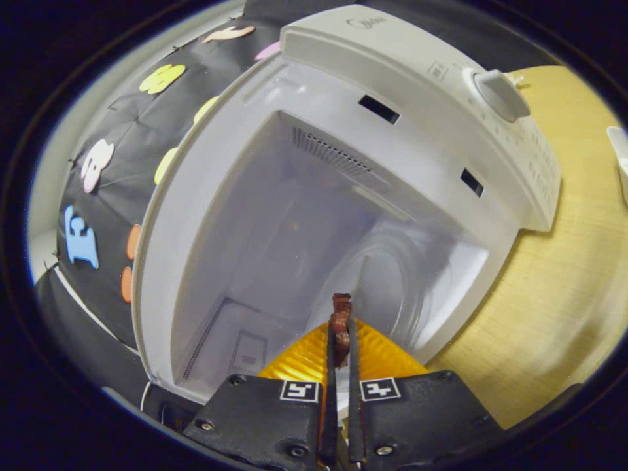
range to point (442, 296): 14 centimeters
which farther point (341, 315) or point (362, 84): Point (341, 315)
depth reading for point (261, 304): 35 centimeters
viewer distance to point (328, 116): 9 centimeters
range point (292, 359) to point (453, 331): 14 centimeters
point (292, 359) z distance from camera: 9 centimeters
